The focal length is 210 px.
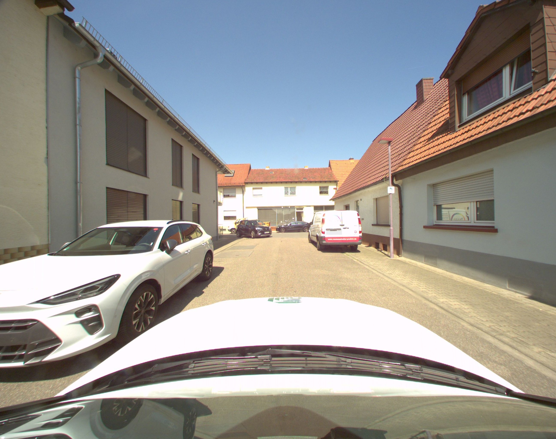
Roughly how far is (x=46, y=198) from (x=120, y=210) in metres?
2.16

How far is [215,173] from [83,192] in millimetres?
11291

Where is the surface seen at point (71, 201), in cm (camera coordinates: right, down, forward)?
(-509, -39, 503)

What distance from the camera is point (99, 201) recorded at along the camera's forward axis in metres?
5.82

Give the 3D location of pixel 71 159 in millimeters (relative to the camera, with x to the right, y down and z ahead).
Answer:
(-5115, -1416, 5059)

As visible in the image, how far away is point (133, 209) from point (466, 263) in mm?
10203

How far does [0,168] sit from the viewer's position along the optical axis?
3769 mm

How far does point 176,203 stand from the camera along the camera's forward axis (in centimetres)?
1030

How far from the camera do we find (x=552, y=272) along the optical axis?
3.56 m

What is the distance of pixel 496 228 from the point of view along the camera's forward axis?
4.53 meters

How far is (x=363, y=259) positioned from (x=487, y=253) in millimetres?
3514

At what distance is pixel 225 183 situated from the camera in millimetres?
28006

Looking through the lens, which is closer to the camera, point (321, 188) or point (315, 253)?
point (315, 253)

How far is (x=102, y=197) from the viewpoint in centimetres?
590

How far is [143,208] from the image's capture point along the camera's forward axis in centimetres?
783

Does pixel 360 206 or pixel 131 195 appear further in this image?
pixel 360 206

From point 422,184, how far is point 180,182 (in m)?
10.6

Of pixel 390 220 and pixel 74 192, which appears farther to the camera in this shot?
pixel 390 220

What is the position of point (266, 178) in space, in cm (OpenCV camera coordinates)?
(-211, -551, 2897)

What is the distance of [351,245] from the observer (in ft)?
32.5

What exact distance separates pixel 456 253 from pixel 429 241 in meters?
1.06

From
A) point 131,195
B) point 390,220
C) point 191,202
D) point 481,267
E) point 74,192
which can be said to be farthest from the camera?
point 191,202

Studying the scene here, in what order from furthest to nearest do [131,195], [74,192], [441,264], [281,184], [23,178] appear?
[281,184], [131,195], [441,264], [74,192], [23,178]
